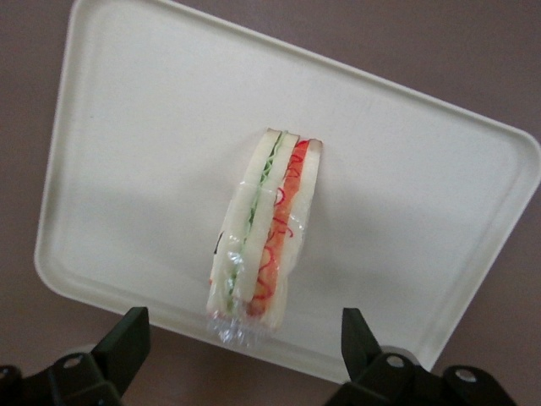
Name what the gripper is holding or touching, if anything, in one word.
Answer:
Nothing
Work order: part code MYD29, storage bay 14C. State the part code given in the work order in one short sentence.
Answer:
The part code is MYD29.
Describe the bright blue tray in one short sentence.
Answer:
The tray isn't blue; it is off-white, with rounded corners and a raised rim.
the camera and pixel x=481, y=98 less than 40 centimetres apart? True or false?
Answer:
true
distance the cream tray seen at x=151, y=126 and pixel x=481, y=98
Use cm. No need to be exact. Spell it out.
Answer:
twenty-five centimetres
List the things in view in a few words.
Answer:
Wrapped sandwich, off-white tray, brown surface, black gripper fingers
